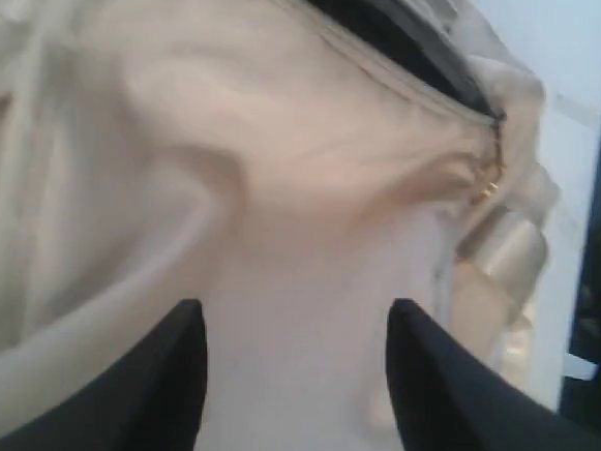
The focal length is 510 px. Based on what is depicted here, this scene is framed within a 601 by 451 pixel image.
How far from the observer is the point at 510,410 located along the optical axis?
0.076 metres

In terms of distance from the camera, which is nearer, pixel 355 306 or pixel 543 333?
pixel 355 306

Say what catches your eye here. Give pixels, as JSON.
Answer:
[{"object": "top panel", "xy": [302, 235]}]

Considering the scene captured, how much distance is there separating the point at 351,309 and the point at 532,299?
0.198 m

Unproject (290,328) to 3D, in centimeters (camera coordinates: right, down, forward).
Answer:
(-0.6, 5.9, 29.6)

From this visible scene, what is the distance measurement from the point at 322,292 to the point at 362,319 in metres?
0.028

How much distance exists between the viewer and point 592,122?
0.501 meters

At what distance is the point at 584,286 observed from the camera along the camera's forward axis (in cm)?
44.2

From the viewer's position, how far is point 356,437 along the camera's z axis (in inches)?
11.85

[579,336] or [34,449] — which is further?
[579,336]

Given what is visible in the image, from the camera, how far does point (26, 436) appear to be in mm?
68

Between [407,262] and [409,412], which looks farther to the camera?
[407,262]

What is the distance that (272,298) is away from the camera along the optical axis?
0.295 m

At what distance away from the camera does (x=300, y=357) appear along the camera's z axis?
29.7 centimetres

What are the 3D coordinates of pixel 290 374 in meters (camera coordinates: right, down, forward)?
(-0.006, 0.084, 0.294)

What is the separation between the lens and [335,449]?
0.297 metres

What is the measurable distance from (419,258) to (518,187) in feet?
0.226

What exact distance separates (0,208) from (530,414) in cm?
24.2
